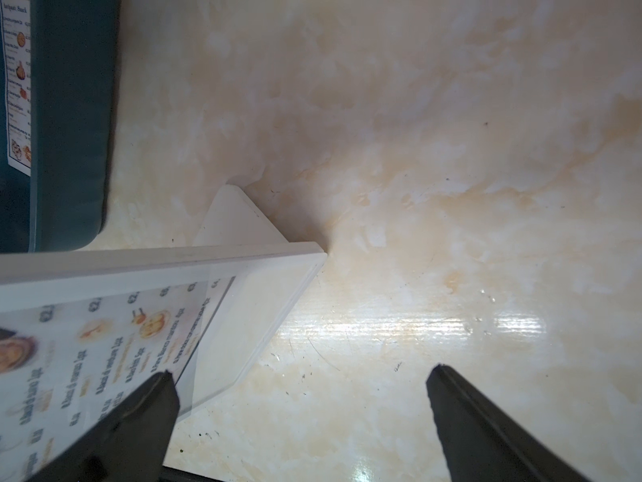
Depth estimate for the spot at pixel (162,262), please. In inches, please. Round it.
4 in
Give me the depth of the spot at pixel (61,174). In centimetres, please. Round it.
22 cm
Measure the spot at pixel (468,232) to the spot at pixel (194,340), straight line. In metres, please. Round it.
0.18 m
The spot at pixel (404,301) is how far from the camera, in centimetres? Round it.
20 cm
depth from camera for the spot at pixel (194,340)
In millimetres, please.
150 mm
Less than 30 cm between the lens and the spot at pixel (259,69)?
Yes
